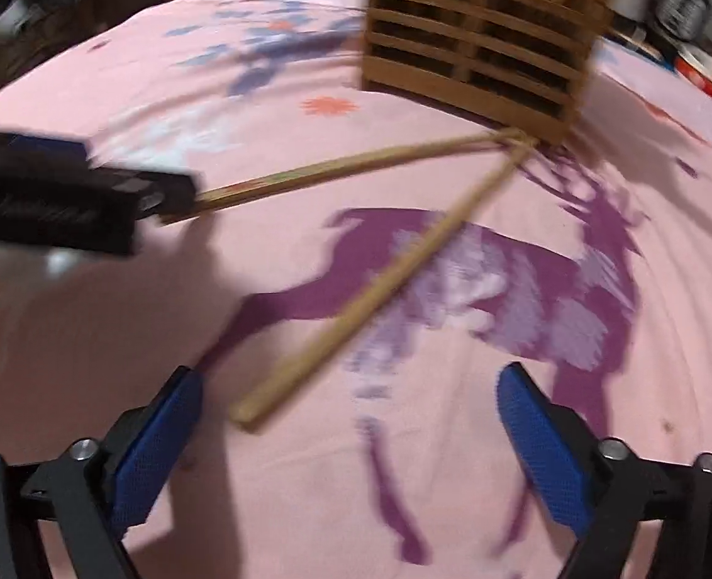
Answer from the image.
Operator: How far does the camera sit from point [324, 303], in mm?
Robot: 138 mm
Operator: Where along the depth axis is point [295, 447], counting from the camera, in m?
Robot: 0.109 m
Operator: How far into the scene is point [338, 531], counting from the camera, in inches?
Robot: 3.8 in
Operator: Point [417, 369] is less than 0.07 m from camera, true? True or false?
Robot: false
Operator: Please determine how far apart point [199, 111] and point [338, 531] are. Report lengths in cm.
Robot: 23.0 cm
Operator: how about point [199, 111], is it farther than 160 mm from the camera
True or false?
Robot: true
